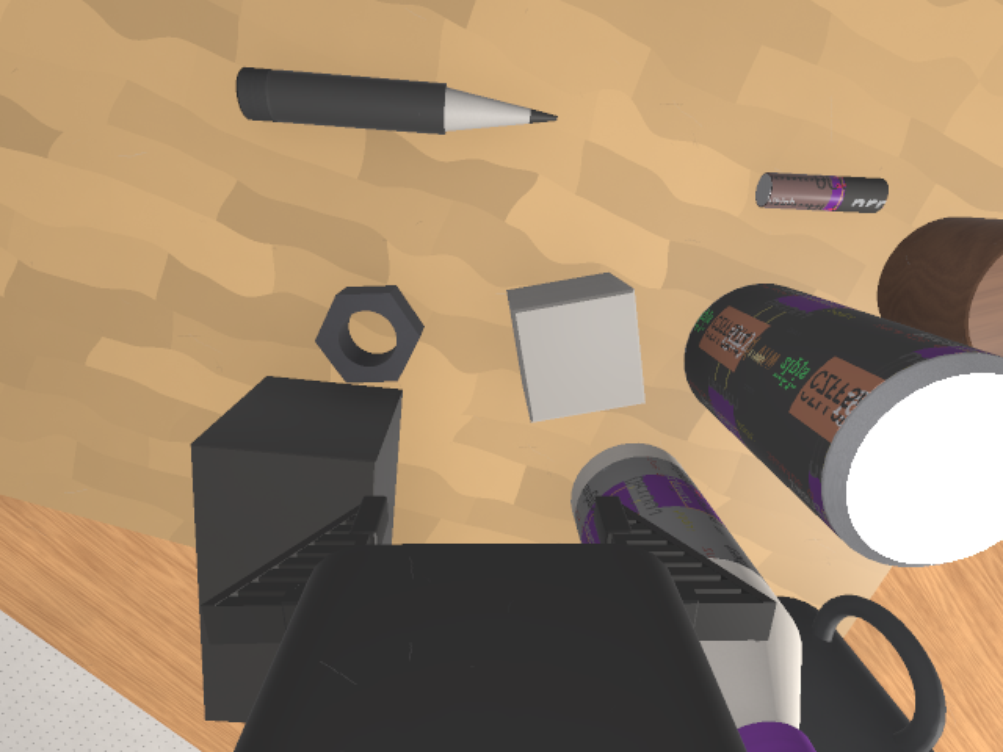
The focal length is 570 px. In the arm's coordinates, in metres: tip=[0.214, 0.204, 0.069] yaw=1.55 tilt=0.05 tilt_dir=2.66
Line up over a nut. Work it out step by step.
Nut: at (350, 351)
Where the gripper would land: (486, 384)
Offset right in the picture ≈ -0.060 m
Offset up in the picture ≈ 0.020 m
Picture right, in the arm's axes = (cos(yaw), sin(yaw)) = (cos(1.55), sin(1.55)) = (0.021, 1.000)
Picture up, in the arm's axes = (-sin(yaw), cos(yaw)) = (-1.000, 0.021)
Move = offset right * picture right + offset up * picture up = -0.060 * (0.021, 1.000) + 0.020 * (-1.000, 0.021) = (-0.021, -0.060) m
Target = tip + move = (0.214, 0.204) + (-0.021, -0.060) = (0.193, 0.144) m
Distance to move = sqrt((-0.021)^2 + (-0.060)^2) = 0.064 m
Lined up before moving (within 0.02 m)? 0.064 >= 0.02, so no
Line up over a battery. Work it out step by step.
Battery: at (821, 193)
Where the gripper would land: (486, 384)
Offset right in the picture ≈ 0.138 m
Offset up in the picture ≈ 0.088 m
Picture right, in the arm's axes = (cos(yaw), sin(yaw)) = (cos(1.55), sin(1.55)) = (0.021, 1.000)
Picture up, in the arm's axes = (-sin(yaw), cos(yaw)) = (-1.000, 0.021)
Move = offset right * picture right + offset up * picture up = 0.138 * (0.021, 1.000) + 0.088 * (-1.000, 0.021) = (-0.085, 0.140) m
Target = tip + move = (0.214, 0.204) + (-0.085, 0.140) = (0.129, 0.344) m
Distance to move = sqrt((-0.085)^2 + 0.140^2) = 0.164 m
Lined up before moving (within 0.02 m)? 0.164 >= 0.02, so no
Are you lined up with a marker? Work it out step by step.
Marker: at (372, 102)
Where the gripper would land: (486, 384)
Offset right in the picture ≈ -0.043 m
Offset up in the picture ≈ 0.119 m
Picture right, in the arm's axes = (cos(yaw), sin(yaw)) = (cos(1.55), sin(1.55)) = (0.021, 1.000)
Picture up, in the arm's axes = (-sin(yaw), cos(yaw)) = (-1.000, 0.021)
Move = offset right * picture right + offset up * picture up = -0.043 * (0.021, 1.000) + 0.119 * (-1.000, 0.021) = (-0.120, -0.041) m
Target = tip + move = (0.214, 0.204) + (-0.120, -0.041) = (0.094, 0.163) m
Distance to move = sqrt((-0.120)^2 + (-0.041)^2) = 0.127 m
Lined up (within 0.02 m)? 0.127 >= 0.02, so no
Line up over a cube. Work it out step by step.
Cube: at (577, 345)
Where the gripper would land: (486, 384)
Offset right in the picture ≈ 0.034 m
Offset up in the picture ≈ 0.032 m
Picture right, in the arm's axes = (cos(yaw), sin(yaw)) = (cos(1.55), sin(1.55)) = (0.021, 1.000)
Picture up, in the arm's axes = (-sin(yaw), cos(yaw)) = (-1.000, 0.021)
Move = offset right * picture right + offset up * picture up = 0.034 * (0.021, 1.000) + 0.032 * (-1.000, 0.021) = (-0.031, 0.035) m
Target = tip + move = (0.214, 0.204) + (-0.031, 0.035) = (0.183, 0.239) m
Distance to move = sqrt((-0.031)^2 + 0.035^2) = 0.047 m
Lined up before moving (within 0.02 m)? 0.047 >= 0.02, so no
